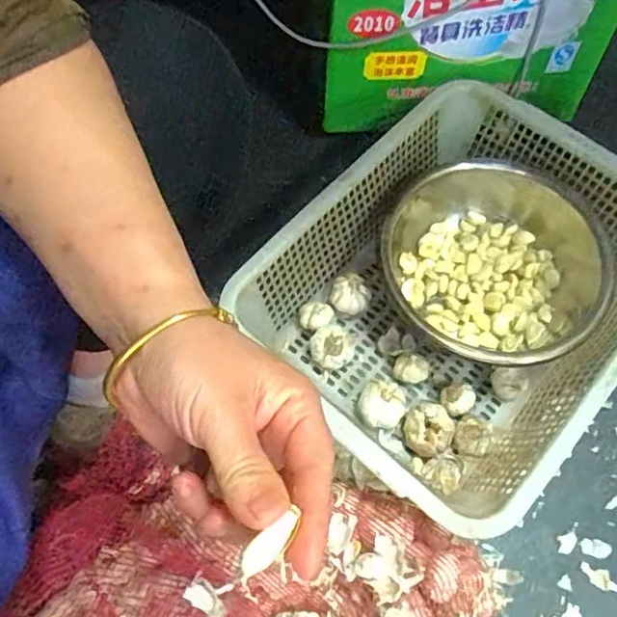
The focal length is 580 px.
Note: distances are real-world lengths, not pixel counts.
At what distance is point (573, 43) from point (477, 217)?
0.823ft

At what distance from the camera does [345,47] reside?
0.739 meters

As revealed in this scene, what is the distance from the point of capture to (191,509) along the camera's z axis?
0.260 meters

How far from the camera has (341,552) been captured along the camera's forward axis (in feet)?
1.784

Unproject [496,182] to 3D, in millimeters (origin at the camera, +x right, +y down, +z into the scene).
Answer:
(253, -170, 777)

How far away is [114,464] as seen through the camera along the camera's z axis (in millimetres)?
631

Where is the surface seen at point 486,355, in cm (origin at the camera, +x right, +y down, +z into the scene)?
(19.5, 5.1, 63.3)

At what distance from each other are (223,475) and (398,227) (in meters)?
0.616

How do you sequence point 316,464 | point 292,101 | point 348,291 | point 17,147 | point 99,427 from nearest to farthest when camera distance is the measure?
1. point 316,464
2. point 17,147
3. point 99,427
4. point 348,291
5. point 292,101

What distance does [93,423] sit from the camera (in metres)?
0.641

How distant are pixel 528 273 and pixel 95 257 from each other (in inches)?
24.50

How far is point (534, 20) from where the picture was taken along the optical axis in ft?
2.359

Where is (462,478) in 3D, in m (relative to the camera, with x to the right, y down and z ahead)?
(0.177, 0.196, 0.662)

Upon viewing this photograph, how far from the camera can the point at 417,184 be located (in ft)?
2.497

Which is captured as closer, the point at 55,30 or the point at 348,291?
the point at 55,30

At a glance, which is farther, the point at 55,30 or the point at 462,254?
the point at 462,254

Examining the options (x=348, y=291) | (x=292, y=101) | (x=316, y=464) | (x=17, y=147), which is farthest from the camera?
(x=292, y=101)

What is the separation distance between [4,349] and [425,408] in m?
0.446

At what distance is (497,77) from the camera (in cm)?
78.1

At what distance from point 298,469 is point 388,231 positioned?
0.480m

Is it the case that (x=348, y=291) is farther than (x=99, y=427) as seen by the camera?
Yes

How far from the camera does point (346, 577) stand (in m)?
0.551

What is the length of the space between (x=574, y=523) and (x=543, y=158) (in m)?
0.447
